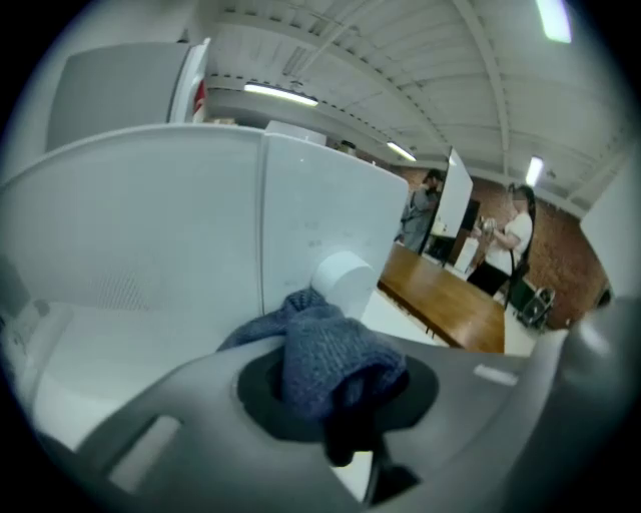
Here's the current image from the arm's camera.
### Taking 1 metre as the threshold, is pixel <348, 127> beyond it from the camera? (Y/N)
Y

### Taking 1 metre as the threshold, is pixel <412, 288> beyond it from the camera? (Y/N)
N

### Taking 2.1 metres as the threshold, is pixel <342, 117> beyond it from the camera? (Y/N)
Y

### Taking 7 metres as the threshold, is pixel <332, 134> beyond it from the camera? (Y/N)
N

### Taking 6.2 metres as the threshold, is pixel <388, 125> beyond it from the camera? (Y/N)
N

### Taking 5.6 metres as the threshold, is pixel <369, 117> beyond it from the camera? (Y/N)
N

